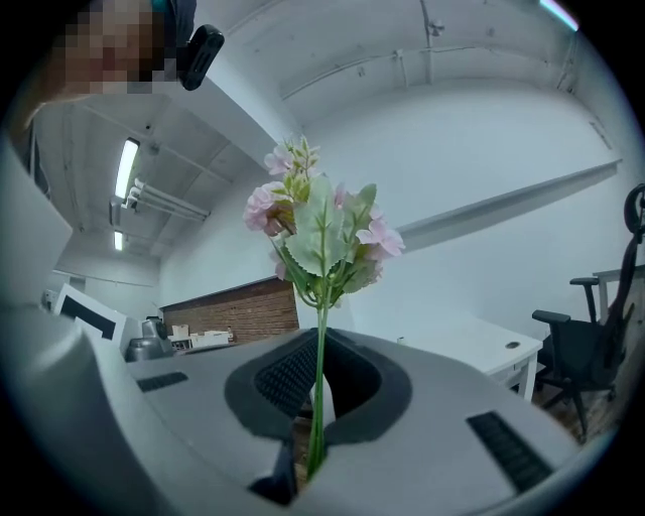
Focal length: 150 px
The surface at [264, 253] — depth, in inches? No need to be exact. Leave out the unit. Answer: 54
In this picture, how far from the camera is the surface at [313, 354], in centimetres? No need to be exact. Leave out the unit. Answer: 9
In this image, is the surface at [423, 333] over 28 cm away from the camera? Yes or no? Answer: yes
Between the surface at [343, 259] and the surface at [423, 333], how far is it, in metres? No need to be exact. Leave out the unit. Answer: 0.85
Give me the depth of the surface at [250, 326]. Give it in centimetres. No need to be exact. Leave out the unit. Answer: 144
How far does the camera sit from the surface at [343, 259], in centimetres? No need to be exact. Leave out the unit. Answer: 11
